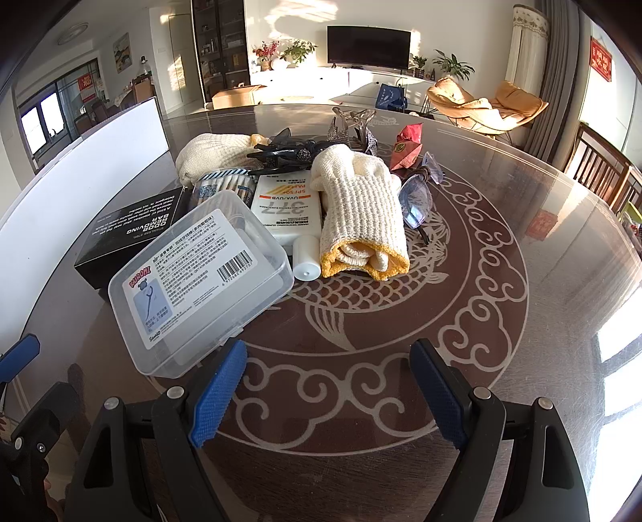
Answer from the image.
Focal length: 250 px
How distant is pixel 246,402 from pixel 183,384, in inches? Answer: 1.5 in
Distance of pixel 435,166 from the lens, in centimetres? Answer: 19.6 cm
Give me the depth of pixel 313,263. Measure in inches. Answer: 5.0 in
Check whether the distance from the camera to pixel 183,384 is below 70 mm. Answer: No
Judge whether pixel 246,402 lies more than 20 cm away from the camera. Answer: No
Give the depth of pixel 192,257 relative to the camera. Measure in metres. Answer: 0.096 m
